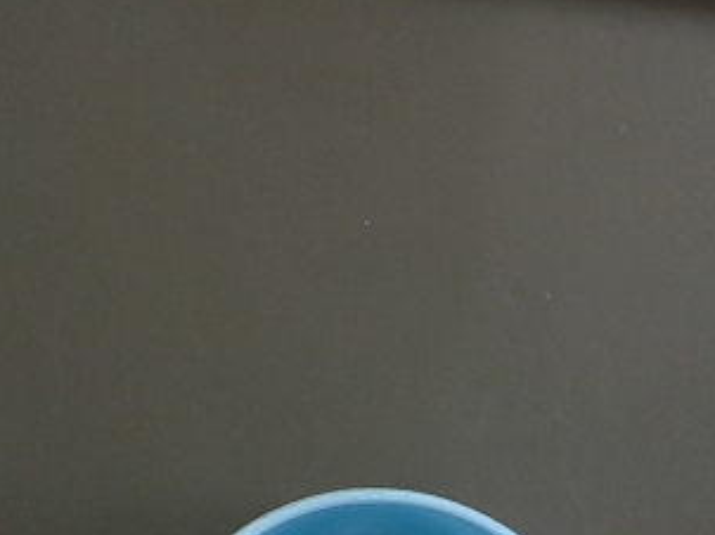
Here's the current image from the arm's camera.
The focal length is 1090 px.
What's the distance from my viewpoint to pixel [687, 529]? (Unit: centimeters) About 26 centimeters.
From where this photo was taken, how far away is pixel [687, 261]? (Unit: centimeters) About 26 centimeters.
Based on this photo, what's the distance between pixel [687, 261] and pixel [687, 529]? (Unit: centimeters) About 6 centimeters.
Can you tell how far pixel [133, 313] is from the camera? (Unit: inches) About 10 inches.
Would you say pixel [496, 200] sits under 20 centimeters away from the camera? No.
